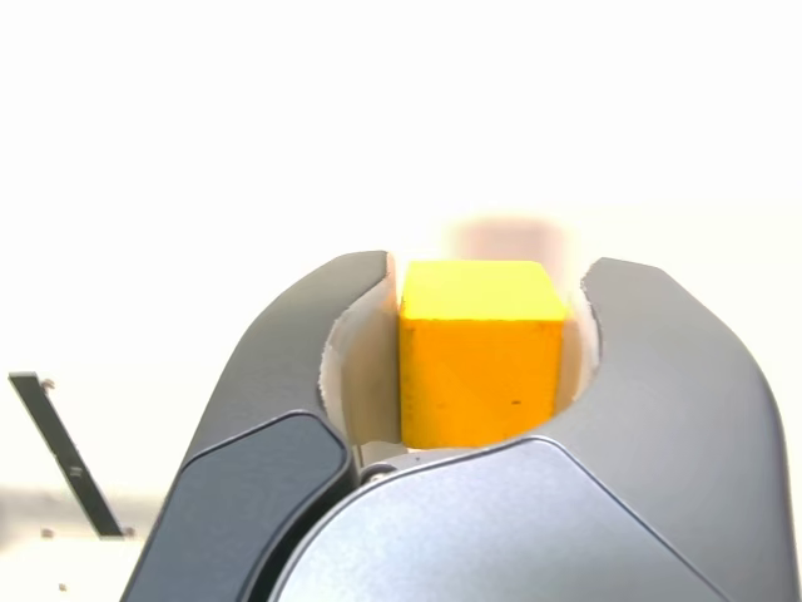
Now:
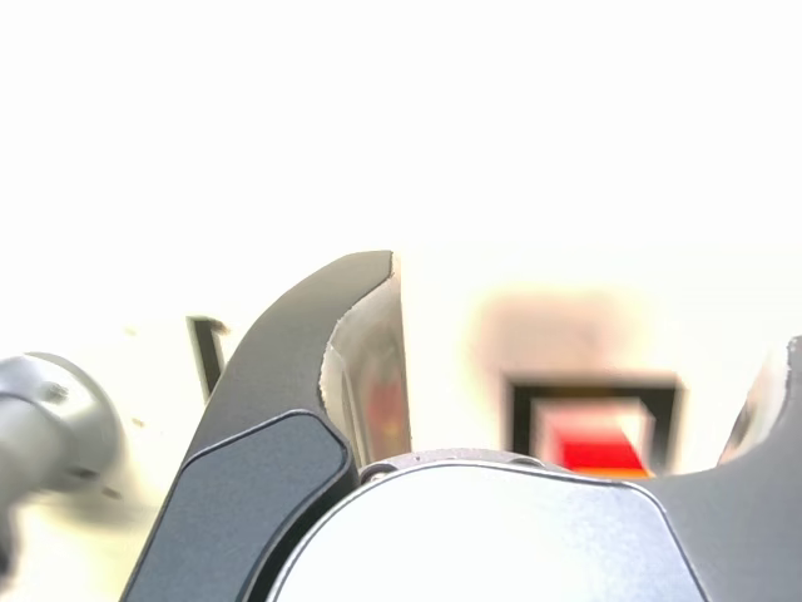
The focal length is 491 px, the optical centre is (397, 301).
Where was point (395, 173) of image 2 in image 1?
[172, 233]
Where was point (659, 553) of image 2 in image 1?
on the gripper
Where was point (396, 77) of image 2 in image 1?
[151, 137]
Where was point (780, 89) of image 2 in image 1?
[537, 148]
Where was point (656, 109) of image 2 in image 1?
[420, 167]
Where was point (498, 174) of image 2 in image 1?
[275, 232]
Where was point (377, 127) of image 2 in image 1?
[144, 187]
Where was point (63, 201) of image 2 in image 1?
out of view
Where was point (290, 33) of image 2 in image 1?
[23, 90]
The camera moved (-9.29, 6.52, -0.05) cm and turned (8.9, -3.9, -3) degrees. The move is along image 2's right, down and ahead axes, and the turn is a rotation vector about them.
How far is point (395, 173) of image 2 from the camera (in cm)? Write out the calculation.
Same point in image 1: (172, 233)
Lens distortion: small
Corrected for the turn = (172, 233) rotated by (-8.9, 3.9, 3) degrees = (215, 300)
Shift in x = 215 − 395 = -180 px
Pixels from centre = 215 − 397 = -182 px
Depth = (focal length × move right − pixels from centre × move ahead) ÷ shift = (491 × (-9.29) − (-182) × (-0.05)) ÷ (-180) = (-4561.39 − 9.1) ÷ (-180) = -4570.49 ÷ (-180) = 25.4 cm
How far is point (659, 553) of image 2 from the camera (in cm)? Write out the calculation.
Same point in image 1: it moves with the camera, so can't triangulate
Depth ≈ 5.0 cm
